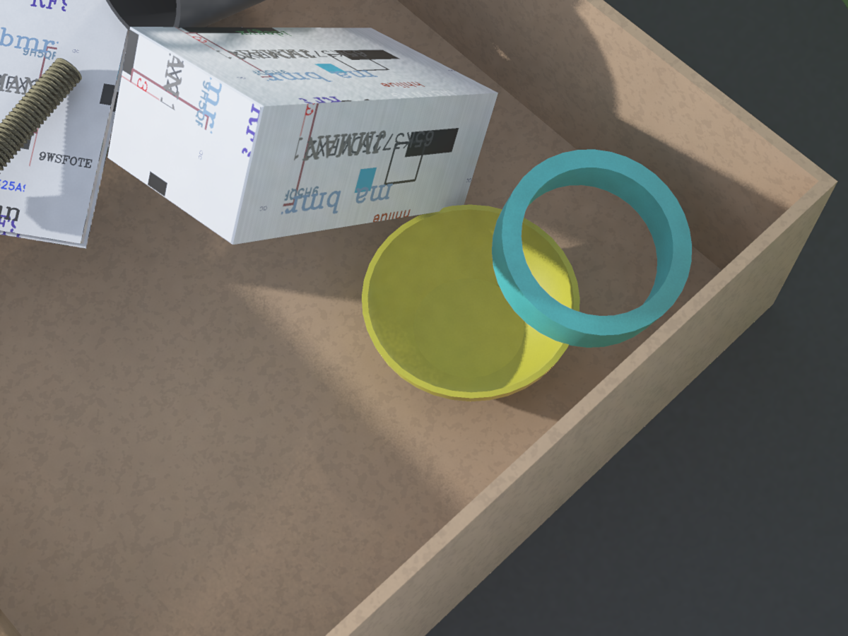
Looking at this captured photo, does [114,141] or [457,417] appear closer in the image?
[114,141]

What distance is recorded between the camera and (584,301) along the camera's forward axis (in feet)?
2.230

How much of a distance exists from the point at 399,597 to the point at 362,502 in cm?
12.9

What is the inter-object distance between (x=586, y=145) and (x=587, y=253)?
0.210 feet

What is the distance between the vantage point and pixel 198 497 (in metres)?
0.631

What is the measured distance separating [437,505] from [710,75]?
31.0cm

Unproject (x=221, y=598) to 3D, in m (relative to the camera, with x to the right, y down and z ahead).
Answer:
(-0.096, 0.134, 0.608)

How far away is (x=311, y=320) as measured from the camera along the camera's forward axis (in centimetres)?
67.5

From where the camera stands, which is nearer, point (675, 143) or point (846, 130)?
point (675, 143)

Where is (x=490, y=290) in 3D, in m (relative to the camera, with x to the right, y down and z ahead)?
(0.035, -0.015, 0.678)

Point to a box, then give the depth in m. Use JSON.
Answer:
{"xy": [295, 127], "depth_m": 0.551}

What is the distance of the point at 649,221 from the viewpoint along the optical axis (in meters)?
0.647

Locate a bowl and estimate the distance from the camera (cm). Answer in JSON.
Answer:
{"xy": [461, 305], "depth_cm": 67.4}

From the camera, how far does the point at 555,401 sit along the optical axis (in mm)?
654

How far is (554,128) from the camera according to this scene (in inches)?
28.62

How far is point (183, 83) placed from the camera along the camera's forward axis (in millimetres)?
560

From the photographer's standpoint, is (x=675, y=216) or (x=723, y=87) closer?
(x=675, y=216)

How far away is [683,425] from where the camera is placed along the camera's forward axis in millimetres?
651

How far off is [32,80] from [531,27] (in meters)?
0.258
